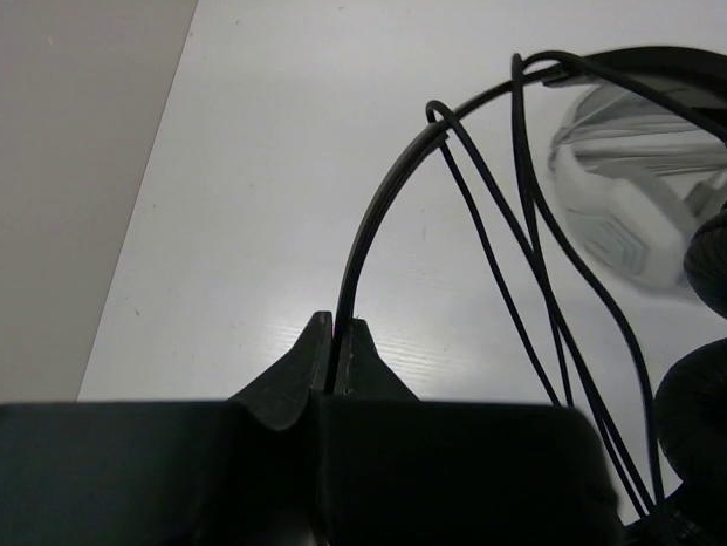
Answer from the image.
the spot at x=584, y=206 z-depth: 402 millimetres
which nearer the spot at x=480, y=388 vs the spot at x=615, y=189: the spot at x=615, y=189
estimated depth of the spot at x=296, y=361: 102 millimetres
